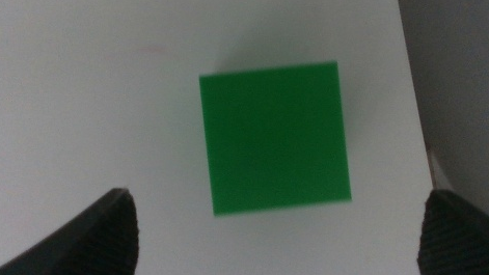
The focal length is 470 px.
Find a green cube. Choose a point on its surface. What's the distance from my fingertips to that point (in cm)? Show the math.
Where the fingertips would meet: at (277, 226), depth: about 11.9 cm
Green cube: at (274, 137), depth: about 16.1 cm
Ahead = object depth - fingertip depth = 16.1 - 11.9 = 4.2 cm
Right of the fingertips: about 0.2 cm
Down from the fingertips: about -1.9 cm
Total distance = sqrt(ahead^2 + right^2 + down^2) = sqrt(4.2^2 + 0.2^2 + (-1.9)^2) = 4.6 cm
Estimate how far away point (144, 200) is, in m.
0.21
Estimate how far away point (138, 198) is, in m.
0.21
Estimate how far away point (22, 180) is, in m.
0.21
